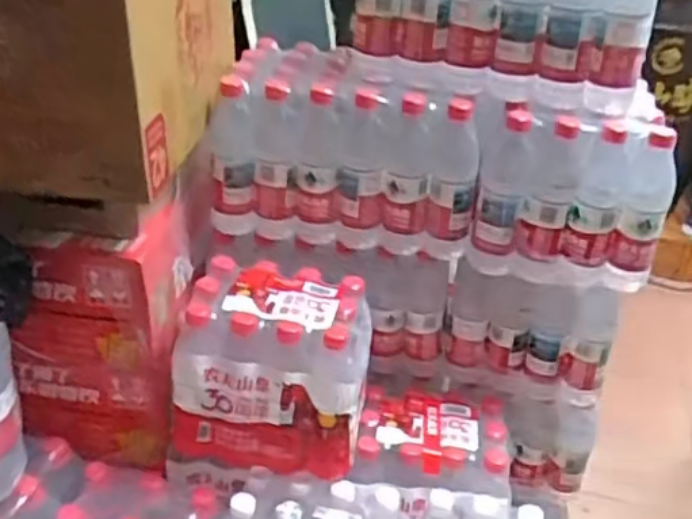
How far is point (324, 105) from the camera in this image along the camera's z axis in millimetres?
1051

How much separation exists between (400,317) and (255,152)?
330 mm

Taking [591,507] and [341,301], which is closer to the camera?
[341,301]

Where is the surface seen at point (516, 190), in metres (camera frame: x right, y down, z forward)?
(0.221, -0.089, 1.024)

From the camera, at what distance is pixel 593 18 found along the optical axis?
0.942 metres

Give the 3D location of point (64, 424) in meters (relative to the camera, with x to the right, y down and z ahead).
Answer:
(-0.421, 0.247, 1.184)

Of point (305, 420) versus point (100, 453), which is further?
point (100, 453)

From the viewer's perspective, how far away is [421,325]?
1210mm

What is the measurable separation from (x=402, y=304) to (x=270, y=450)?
0.299m

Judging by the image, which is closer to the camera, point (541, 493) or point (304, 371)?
point (304, 371)

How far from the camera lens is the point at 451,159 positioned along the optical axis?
3.485 feet

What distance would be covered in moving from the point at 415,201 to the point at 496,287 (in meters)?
0.178

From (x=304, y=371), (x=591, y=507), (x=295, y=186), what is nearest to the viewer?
(x=304, y=371)

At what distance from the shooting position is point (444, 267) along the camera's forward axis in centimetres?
114.7

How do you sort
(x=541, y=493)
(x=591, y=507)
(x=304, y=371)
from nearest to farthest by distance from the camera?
(x=304, y=371), (x=541, y=493), (x=591, y=507)

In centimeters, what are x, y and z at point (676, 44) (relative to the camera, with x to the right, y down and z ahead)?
(87.1, -56.7, 208.4)

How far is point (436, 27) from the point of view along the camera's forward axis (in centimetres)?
100.7

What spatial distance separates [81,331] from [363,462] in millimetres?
429

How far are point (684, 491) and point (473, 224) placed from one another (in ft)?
4.339

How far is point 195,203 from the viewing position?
1138 millimetres

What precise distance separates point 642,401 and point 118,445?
1.378 m

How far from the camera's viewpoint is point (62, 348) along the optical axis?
3.607 feet

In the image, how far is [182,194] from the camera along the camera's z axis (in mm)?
1114
